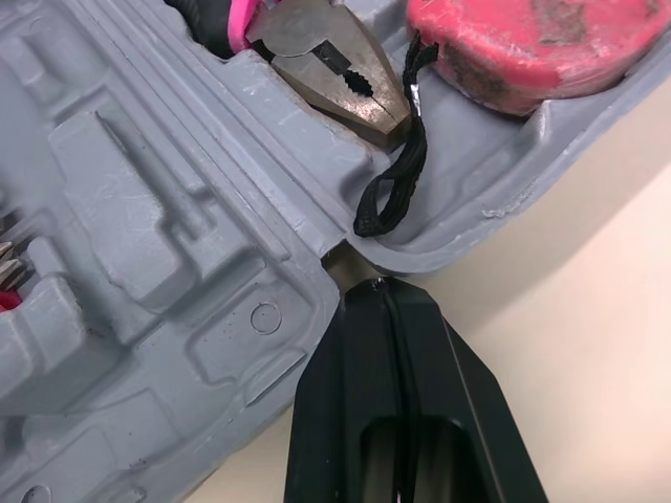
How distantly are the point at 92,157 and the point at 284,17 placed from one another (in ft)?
0.223

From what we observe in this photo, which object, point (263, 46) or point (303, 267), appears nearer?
point (303, 267)

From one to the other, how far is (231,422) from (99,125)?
0.093 metres

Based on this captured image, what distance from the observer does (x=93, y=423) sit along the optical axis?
0.331ft

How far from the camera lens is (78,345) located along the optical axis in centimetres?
9.9

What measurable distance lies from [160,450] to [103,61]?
118mm

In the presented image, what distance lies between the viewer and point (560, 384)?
0.095m

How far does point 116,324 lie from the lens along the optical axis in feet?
0.350

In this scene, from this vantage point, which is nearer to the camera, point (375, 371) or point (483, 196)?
point (375, 371)

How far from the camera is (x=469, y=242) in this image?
0.289ft

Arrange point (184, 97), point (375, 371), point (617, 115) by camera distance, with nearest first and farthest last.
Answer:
point (375, 371) < point (617, 115) < point (184, 97)

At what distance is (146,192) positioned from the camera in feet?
0.362

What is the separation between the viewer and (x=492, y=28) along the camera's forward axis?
0.328ft

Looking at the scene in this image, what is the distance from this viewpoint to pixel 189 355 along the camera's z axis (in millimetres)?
103

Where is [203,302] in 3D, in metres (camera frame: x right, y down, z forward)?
(-0.033, 0.013, 0.105)

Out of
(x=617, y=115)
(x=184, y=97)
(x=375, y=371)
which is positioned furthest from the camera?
(x=184, y=97)

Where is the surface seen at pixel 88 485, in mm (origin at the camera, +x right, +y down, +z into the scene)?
(-58, 56, 97)

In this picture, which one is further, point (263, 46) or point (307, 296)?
point (263, 46)

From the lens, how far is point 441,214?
10.0 cm

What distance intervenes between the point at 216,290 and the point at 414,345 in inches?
2.23

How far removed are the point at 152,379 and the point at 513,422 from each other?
83mm

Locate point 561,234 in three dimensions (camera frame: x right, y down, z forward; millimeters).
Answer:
(59, -5, 104)

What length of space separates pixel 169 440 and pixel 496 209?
0.094 metres
